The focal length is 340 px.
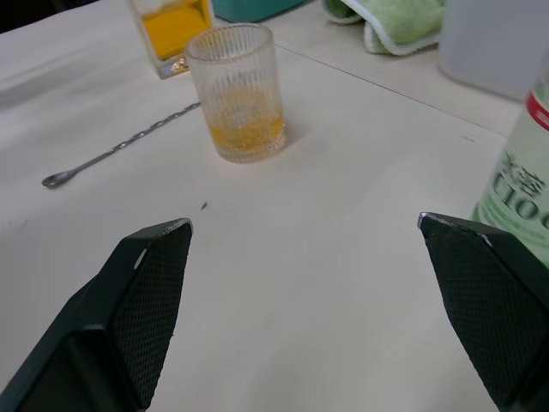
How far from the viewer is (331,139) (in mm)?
304

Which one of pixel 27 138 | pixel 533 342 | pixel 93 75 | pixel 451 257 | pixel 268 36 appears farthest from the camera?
pixel 93 75

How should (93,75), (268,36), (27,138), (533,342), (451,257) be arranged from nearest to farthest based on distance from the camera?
(533,342) → (451,257) → (268,36) → (27,138) → (93,75)

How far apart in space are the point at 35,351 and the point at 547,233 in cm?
20.0

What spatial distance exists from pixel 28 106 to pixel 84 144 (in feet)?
0.474

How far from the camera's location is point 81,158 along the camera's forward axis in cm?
32.8

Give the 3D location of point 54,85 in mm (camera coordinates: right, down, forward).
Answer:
(-291, -155, 446)

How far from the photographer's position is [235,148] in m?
0.286

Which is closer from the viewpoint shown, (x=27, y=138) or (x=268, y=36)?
(x=268, y=36)

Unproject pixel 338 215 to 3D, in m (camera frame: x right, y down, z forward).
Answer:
(0.047, 0.009, 0.244)

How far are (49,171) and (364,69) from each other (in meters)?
0.344

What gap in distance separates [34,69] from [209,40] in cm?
37.3

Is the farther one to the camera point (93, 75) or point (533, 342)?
point (93, 75)

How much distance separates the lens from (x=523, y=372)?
0.204ft

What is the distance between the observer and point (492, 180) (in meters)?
0.184

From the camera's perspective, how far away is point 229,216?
25.6 cm

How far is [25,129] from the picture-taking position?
1.239 ft

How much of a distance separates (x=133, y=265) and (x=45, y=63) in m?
0.573

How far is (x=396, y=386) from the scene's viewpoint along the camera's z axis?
0.155 m

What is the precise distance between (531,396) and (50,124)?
45.2 centimetres

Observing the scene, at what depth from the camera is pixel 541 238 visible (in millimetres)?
163

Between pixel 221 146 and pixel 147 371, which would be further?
pixel 221 146

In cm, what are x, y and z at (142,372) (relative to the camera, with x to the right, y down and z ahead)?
(-2.6, 3.4, 6.6)
